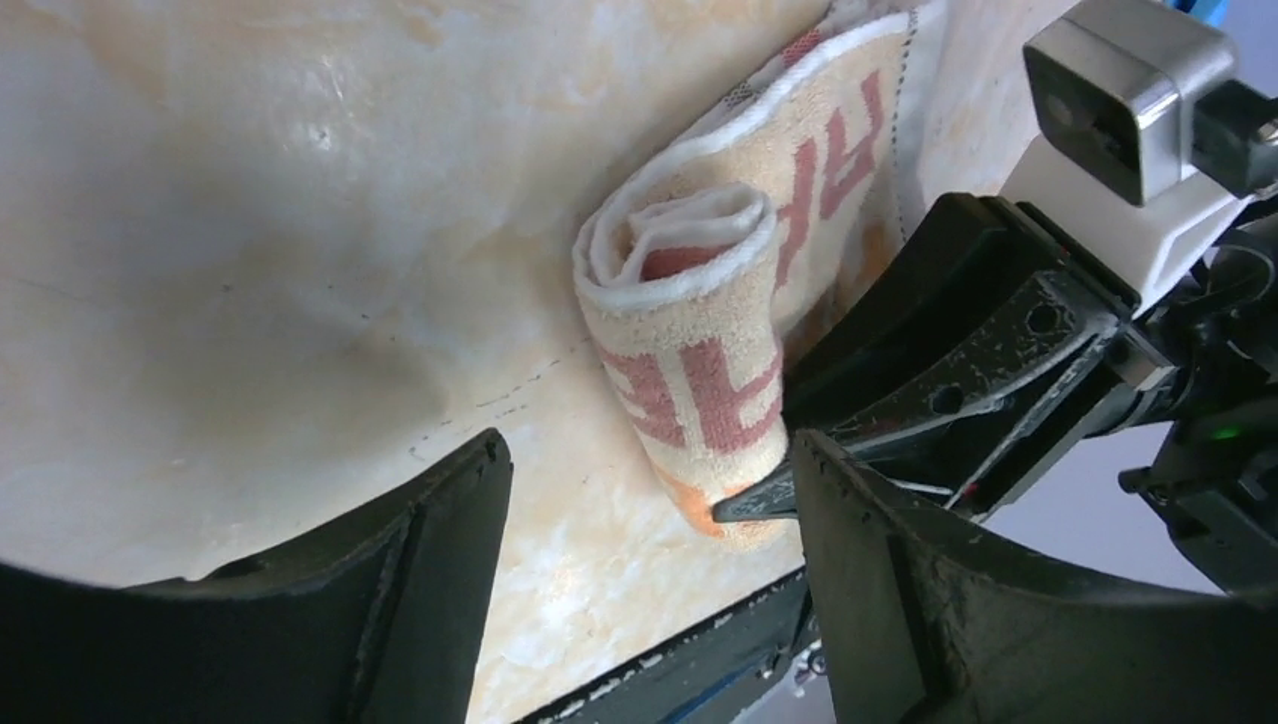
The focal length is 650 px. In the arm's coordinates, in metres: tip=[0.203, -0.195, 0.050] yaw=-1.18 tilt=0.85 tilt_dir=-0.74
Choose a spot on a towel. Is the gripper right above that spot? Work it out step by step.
Towel: at (734, 248)
Where the gripper would land: (537, 378)
Error right in the image: about 0.024 m
Error up in the image: about 0.042 m
Image right, in the arm's axes = (cos(yaw), sin(yaw)) = (cos(-1.18), sin(-1.18)) = (0.381, -0.925)
Image up, in the arm's axes = (-sin(yaw), cos(yaw)) = (0.925, 0.381)
Move = error right * image right + error up * image up = 0.024 * (0.381, -0.925) + 0.042 * (0.925, 0.381) = (0.048, -0.006) m
New position = tip + move = (0.203, -0.195) + (0.048, -0.006) = (0.251, -0.201) m
Distance to move = sqrt(0.048^2 + (-0.006)^2) = 0.048 m
Lined up (within 0.02 m)? 0.048 >= 0.02, so no
